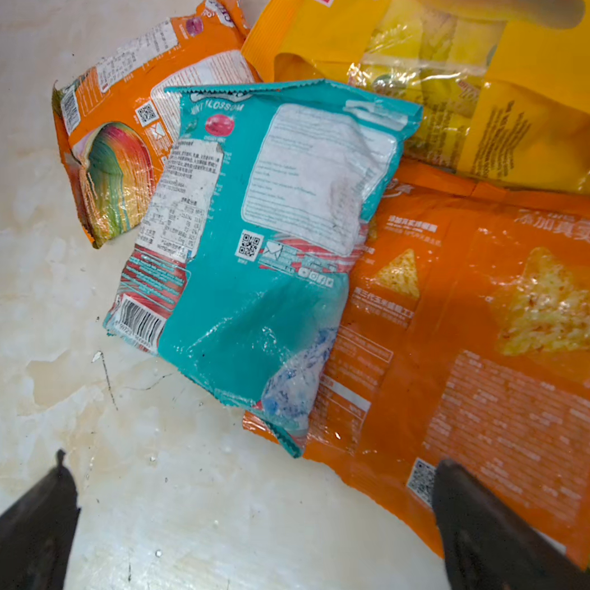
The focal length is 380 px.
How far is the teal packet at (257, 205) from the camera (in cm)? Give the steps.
True size ≈ 14.2 cm
Endpoints: (194, 381), (302, 82)
Apparent size = √((302 − 194)² + (381 − 82)²) = 318 px
Depth = focal length × true size / apparent size = 380 × 14.2 / 318 = 17.0 cm
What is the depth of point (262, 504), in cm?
17.9
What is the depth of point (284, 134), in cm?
17.5
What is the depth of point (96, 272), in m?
0.242
